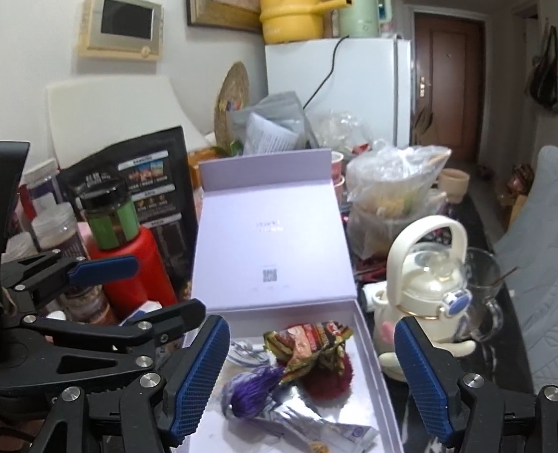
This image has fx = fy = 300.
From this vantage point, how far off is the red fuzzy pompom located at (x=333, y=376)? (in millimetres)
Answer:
281 mm
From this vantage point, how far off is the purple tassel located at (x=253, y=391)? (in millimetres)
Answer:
256 mm
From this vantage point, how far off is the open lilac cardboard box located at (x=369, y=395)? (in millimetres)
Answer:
289 mm
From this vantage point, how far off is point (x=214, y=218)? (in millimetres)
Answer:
467 mm
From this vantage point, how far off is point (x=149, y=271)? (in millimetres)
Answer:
384 mm
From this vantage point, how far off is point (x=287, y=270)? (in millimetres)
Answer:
398 mm
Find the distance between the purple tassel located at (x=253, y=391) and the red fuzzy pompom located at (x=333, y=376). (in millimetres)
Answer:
86 mm
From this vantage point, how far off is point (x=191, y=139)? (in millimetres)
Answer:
648 mm
